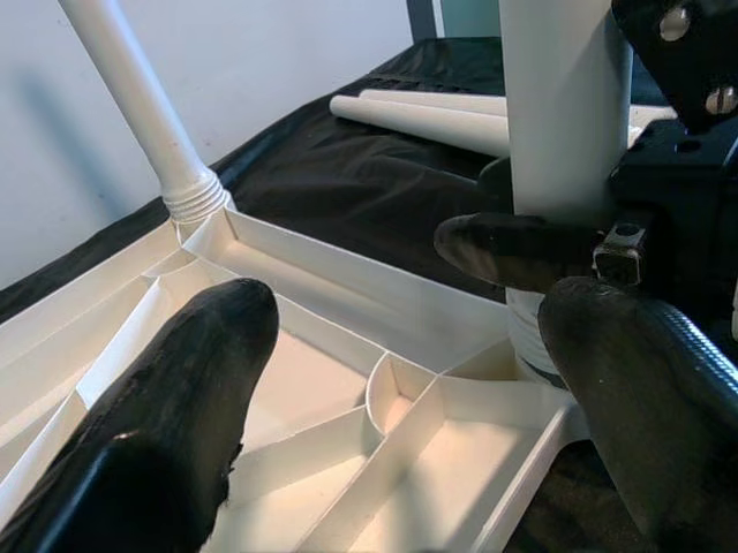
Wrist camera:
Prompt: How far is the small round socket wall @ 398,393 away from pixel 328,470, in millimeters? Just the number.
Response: 43

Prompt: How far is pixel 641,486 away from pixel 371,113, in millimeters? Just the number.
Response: 444

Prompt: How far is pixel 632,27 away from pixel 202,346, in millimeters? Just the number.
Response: 107

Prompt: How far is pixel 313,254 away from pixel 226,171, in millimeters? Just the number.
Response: 212

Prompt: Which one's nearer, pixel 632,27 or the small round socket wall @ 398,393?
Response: pixel 632,27

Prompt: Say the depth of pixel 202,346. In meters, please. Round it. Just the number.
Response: 0.07

